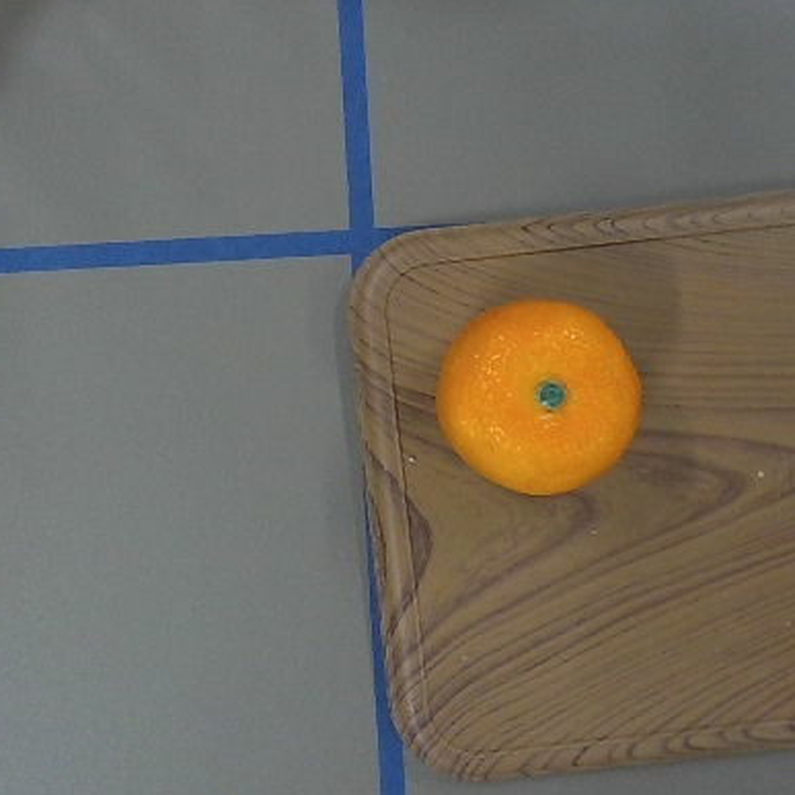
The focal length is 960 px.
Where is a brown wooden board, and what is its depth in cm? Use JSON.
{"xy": [707, 611], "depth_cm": 37.2}
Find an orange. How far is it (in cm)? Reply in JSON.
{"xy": [541, 397], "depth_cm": 32.9}
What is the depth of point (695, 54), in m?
0.39
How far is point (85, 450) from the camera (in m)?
0.39
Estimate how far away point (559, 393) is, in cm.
32.9
